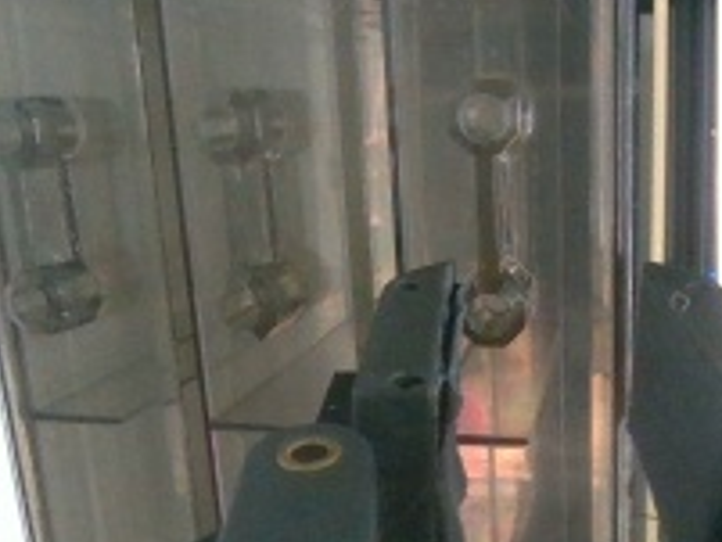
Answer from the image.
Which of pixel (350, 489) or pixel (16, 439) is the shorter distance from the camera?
pixel (350, 489)
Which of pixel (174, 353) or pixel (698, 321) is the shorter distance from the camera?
pixel (698, 321)
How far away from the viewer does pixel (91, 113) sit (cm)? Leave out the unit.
12.4
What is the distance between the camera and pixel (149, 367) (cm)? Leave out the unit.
13.1
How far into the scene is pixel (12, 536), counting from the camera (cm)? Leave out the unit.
14.3
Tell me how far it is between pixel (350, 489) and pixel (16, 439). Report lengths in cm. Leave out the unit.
9.9
